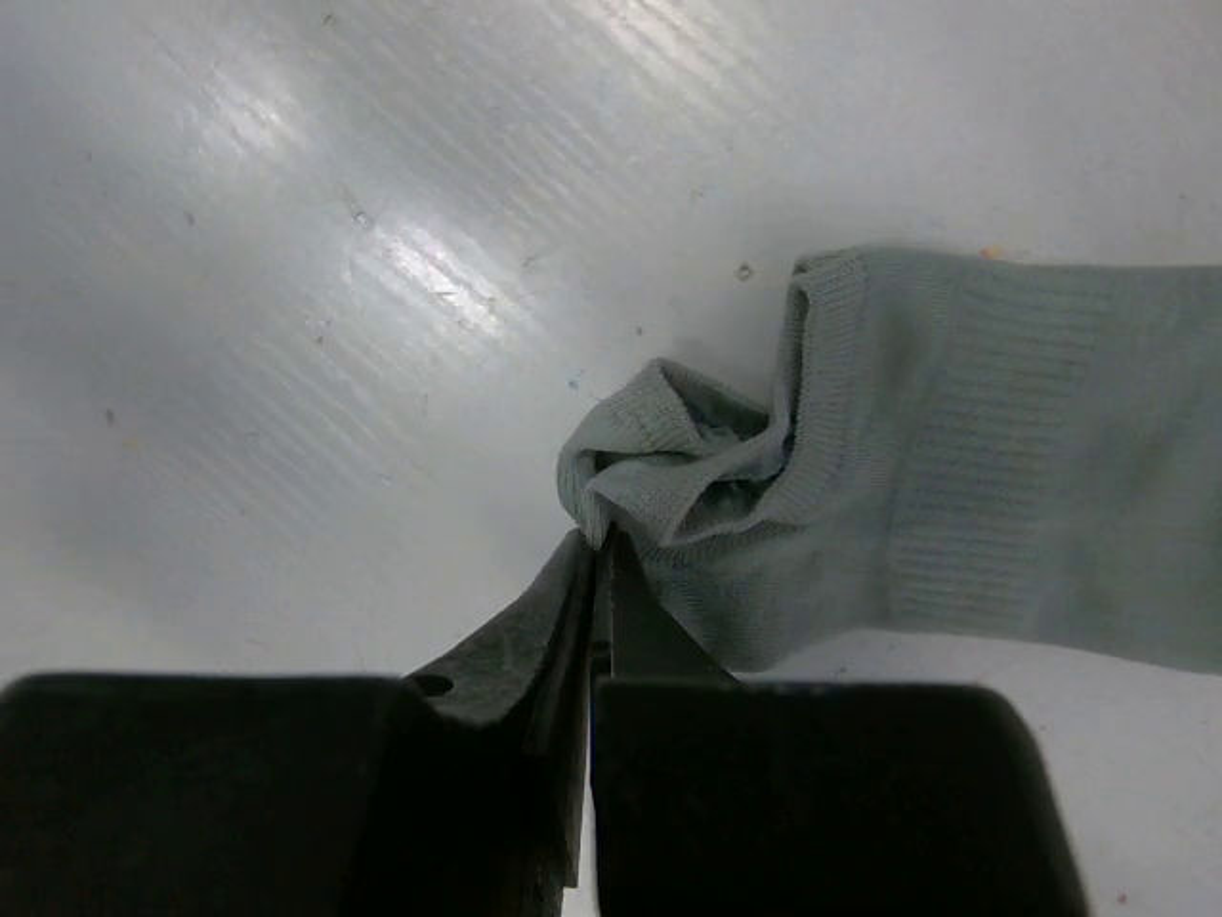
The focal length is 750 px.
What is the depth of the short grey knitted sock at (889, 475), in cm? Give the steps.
Real span ≈ 7.6 cm
Endpoints: (889, 628), (891, 251)
Span in pixels = sqrt((891 - 889)^2 + (628 - 251)^2) = 377 px
Distance = focal length * real span / span in pixels = 750 * 7.6 / 377 = 15.1 cm
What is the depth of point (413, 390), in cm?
15.6
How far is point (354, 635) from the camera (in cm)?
17.9
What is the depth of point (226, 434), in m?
0.17
